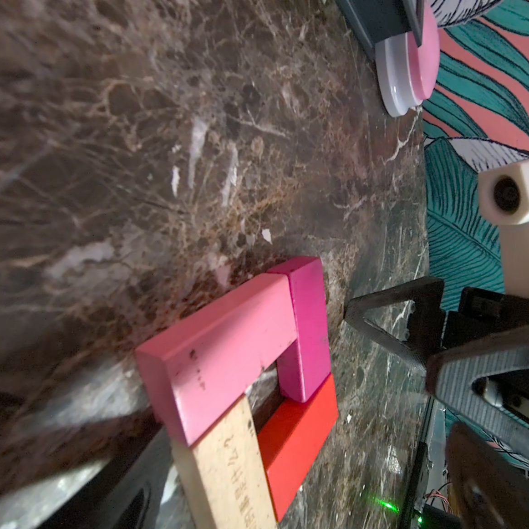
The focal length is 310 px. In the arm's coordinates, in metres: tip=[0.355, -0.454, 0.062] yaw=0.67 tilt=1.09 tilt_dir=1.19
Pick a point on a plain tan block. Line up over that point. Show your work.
Plain tan block: pixel (222, 475)
Going straight down, the gripper lands at: (241, 417)
Gap right in the image ≈ -0.009 m
Gap up in the image ≈ -0.015 m
Image right, in the arm's axes = (cos(yaw), sin(yaw)) = (cos(0.67), sin(0.67)) = (0.784, 0.621)
Image up, in the arm's axes = (-sin(yaw), cos(yaw)) = (-0.621, 0.784)
Move = gap right × image right + gap up × image up = -0.009 × (0.784, 0.621) + (-0.015) × (-0.621, 0.784) = (0.002, -0.017) m
Target = tip + move = (0.355, -0.454) + (0.002, -0.017) = (0.357, -0.471) m
Length of the move = √(0.002² + (-0.017)²) = 0.017 m
Lined up before the move (within 0.02 m)? 0.017 < 0.02, so yes
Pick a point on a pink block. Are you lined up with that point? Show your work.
Pink block: pixel (207, 357)
Going straight down, the gripper lands at: (241, 417)
Gap right in the image ≈ -0.016 m
Gap up in the image ≈ 0.024 m
Image right, in the arm's axes = (cos(yaw), sin(yaw)) = (cos(0.67), sin(0.67)) = (0.784, 0.621)
Image up, in the arm's axes = (-sin(yaw), cos(yaw)) = (-0.621, 0.784)
Move = gap right × image right + gap up × image up = -0.016 × (0.784, 0.621) + 0.024 × (-0.621, 0.784) = (-0.027, 0.009) m
Target = tip + move = (0.355, -0.454) + (-0.027, 0.009) = (0.328, -0.445) m
Length of the move = √((-0.027)² + 0.009²) = 0.028 m
Lined up (within 0.02 m)? 0.028 ≥ 0.02, so no
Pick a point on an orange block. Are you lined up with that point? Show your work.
Orange block: pixel (292, 437)
Going straight down, the gripper lands at: (241, 417)
Gap right in the image ≈ 0.031 m
Gap up in the image ≈ -0.021 m
Image right, in the arm's axes = (cos(yaw), sin(yaw)) = (cos(0.67), sin(0.67)) = (0.784, 0.621)
Image up, in the arm's axes = (-sin(yaw), cos(yaw)) = (-0.621, 0.784)
Move = gap right × image right + gap up × image up = 0.031 × (0.784, 0.621) + (-0.021) × (-0.621, 0.784) = (0.037, 0.003) m
Target = tip + move = (0.355, -0.454) + (0.037, 0.003) = (0.392, -0.451) m
Length of the move = √(0.037² + 0.003²) = 0.037 m
Lined up (within 0.02 m)? 0.037 ≥ 0.02, so no
